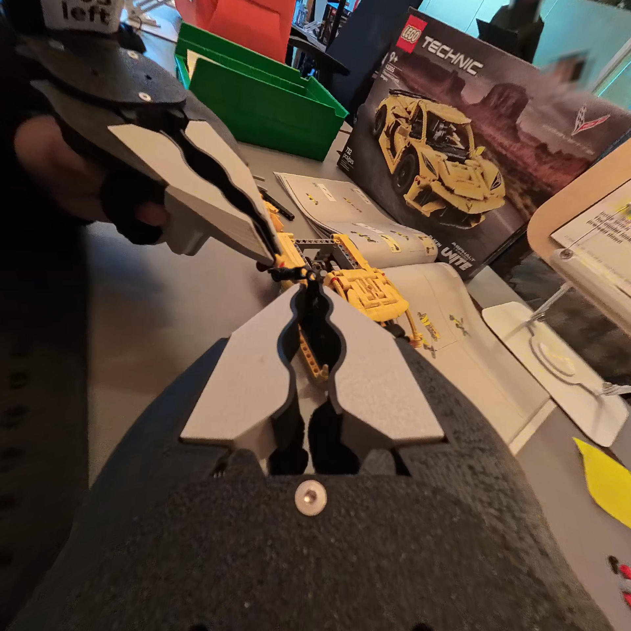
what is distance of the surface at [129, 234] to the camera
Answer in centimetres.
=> Somewhere near 16.7 cm.
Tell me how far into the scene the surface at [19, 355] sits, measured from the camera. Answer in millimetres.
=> About 157 mm from the camera.
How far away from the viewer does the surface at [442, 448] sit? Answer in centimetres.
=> The camera is 6.2 cm from the surface at [442, 448].
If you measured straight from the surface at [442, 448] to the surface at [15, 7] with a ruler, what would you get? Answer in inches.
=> About 10.4 in.
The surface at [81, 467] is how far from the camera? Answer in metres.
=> The camera is 0.145 m from the surface at [81, 467].
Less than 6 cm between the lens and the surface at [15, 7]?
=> no
